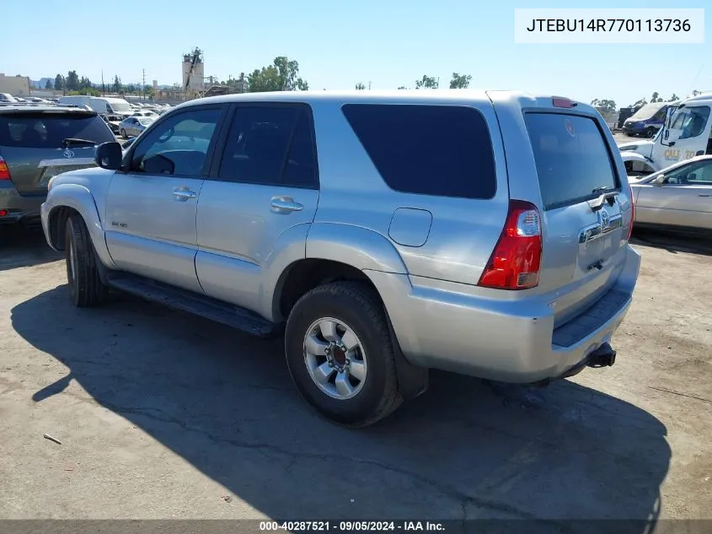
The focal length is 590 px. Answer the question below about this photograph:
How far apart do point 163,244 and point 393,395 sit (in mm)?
2237

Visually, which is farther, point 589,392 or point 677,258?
point 677,258

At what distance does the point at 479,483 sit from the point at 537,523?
0.37 meters

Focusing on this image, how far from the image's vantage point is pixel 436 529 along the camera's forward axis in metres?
2.74

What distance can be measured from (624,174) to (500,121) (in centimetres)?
162

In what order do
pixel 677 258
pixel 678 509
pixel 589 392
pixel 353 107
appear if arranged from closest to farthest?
pixel 678 509
pixel 353 107
pixel 589 392
pixel 677 258

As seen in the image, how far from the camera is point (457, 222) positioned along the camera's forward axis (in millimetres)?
2934

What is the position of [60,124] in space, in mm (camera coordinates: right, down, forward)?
(-3847, -1852, 7699)

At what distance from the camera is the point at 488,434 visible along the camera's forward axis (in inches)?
141

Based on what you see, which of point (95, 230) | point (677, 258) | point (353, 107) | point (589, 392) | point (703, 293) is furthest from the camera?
point (677, 258)

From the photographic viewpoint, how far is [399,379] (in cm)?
328

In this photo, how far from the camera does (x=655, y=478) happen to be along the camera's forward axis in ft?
10.3

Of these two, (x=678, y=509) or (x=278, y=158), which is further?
(x=278, y=158)

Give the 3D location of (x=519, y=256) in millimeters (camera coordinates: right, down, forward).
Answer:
(776, -52, 2811)

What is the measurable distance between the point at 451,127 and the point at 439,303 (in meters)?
0.92

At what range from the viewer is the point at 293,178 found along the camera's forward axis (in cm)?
368

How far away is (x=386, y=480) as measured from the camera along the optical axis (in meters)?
3.09

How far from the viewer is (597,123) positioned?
404cm

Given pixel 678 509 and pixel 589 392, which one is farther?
pixel 589 392

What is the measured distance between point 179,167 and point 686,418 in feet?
12.8

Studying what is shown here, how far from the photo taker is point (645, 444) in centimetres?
348

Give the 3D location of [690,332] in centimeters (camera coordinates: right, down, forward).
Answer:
(303, 59, 536)

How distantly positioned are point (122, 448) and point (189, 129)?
238 cm
